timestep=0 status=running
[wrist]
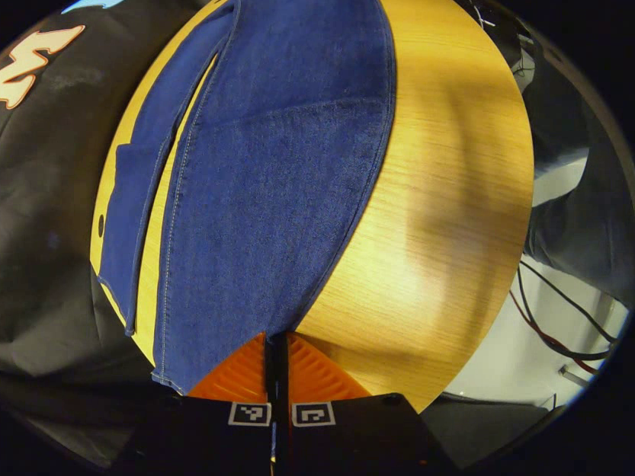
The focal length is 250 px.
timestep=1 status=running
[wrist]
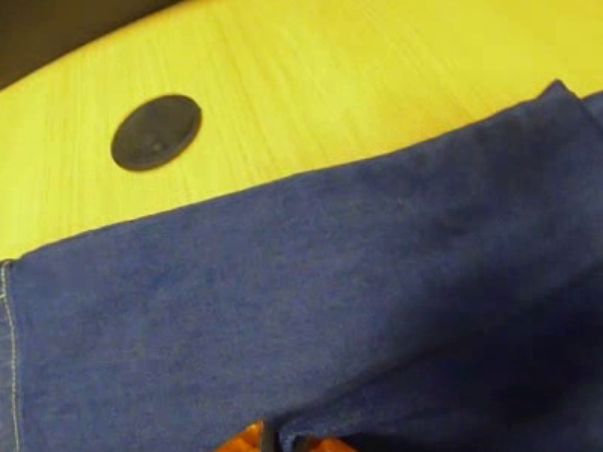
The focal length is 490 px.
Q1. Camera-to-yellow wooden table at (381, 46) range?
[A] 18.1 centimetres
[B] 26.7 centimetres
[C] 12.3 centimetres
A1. B

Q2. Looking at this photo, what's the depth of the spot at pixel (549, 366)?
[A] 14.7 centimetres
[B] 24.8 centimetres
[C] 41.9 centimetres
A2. A

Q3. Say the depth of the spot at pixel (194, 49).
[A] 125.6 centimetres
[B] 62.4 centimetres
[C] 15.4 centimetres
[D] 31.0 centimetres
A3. D

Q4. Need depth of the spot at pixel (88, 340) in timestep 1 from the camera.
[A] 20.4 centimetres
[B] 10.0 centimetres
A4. A

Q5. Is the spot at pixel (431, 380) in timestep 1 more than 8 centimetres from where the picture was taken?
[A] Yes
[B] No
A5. A

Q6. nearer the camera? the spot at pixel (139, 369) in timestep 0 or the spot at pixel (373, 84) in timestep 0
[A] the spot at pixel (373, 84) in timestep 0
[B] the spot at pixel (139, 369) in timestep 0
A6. A

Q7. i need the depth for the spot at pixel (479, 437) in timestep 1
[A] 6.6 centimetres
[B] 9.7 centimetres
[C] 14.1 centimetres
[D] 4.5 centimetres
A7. C

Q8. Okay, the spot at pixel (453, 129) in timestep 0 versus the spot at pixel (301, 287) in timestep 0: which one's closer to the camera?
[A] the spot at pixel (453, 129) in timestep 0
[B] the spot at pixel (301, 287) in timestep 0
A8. A

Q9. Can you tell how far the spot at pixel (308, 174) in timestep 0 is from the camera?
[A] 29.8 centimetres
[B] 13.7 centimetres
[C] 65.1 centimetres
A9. B

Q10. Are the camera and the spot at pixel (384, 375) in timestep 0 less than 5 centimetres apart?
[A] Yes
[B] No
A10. B

